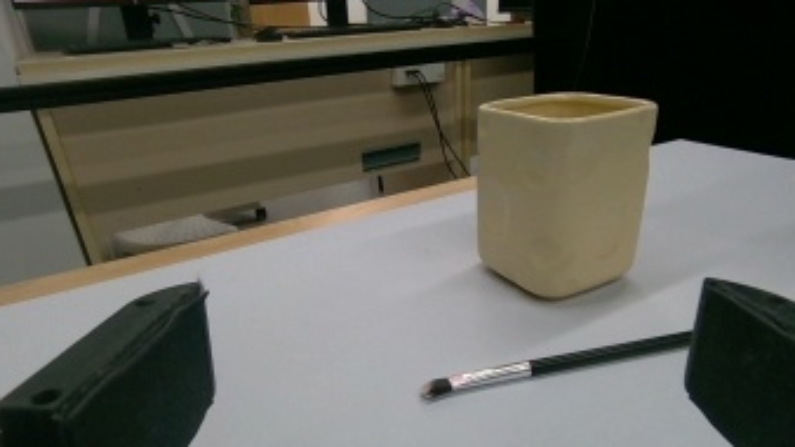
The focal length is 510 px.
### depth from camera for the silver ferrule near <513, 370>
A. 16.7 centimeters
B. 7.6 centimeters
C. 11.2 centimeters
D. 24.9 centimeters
D

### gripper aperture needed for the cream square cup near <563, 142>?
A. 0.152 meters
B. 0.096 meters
B

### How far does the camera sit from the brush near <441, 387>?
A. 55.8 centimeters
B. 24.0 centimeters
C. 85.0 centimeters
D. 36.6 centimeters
B

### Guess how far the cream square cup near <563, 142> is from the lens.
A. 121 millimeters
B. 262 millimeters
B

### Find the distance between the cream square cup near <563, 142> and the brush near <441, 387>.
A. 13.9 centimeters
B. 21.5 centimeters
A

